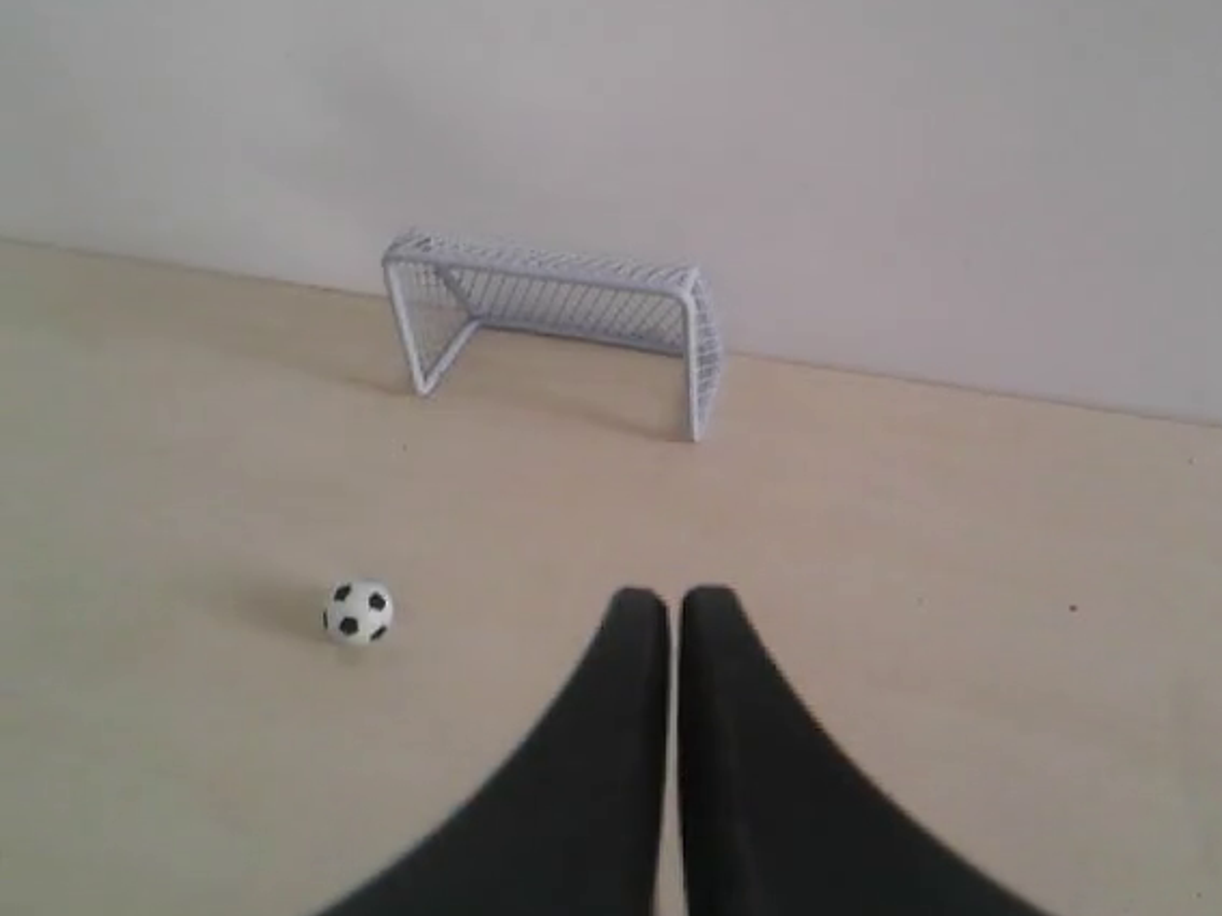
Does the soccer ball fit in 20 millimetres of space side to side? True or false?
false
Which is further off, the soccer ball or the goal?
My answer is the goal.
